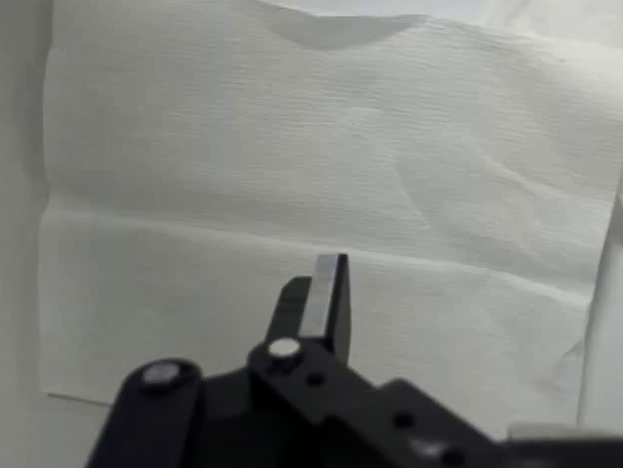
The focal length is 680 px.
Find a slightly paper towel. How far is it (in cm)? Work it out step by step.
Pixel: (272, 135)
Edge pixels: (49, 183), (602, 239)
Apparent size = sqrt((602 - 49)^2 + (239 - 183)^2) = 556 px
Real size: about 19.7 cm
Distance = focal length * real size / apparent size = 680 * 19.7 / 556 = 24.1 cm
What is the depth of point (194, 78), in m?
0.236
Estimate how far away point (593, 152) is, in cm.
22.7
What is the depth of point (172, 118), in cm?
23.8
